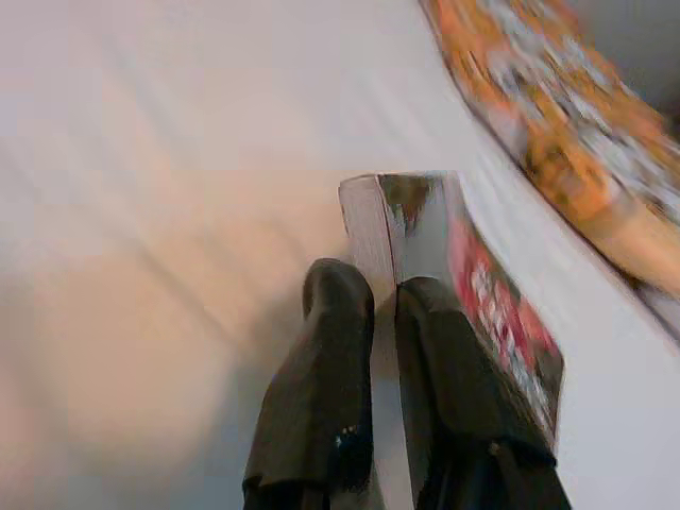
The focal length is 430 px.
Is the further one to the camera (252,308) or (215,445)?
(252,308)

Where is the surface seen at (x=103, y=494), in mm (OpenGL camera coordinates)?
(-68, -66, -121)

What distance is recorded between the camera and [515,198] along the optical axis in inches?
13.87

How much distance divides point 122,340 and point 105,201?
0.06 meters

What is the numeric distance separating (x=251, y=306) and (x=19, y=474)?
0.09 m

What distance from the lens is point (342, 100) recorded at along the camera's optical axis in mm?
292

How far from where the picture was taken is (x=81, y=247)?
15.2cm

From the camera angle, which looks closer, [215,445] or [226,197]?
[215,445]

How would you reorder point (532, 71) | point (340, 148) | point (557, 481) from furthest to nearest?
point (532, 71), point (340, 148), point (557, 481)

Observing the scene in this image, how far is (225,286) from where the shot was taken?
0.571ft

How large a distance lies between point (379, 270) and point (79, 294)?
0.10m

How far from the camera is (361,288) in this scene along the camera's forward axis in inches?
3.53

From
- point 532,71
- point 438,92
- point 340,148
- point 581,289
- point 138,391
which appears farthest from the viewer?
point 532,71

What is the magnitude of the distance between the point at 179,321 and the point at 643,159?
2.058 ft

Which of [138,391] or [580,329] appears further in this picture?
[580,329]

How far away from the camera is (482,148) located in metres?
0.37

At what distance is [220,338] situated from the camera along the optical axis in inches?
6.34

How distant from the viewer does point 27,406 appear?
12.1 centimetres

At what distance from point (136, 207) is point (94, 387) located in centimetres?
7.2

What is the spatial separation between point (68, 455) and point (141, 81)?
0.549ft

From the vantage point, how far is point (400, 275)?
107 mm

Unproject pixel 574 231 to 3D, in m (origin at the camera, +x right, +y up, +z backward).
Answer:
(0.201, 0.024, -0.378)

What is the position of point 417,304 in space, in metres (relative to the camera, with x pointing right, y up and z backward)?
(0.014, -0.009, -0.085)
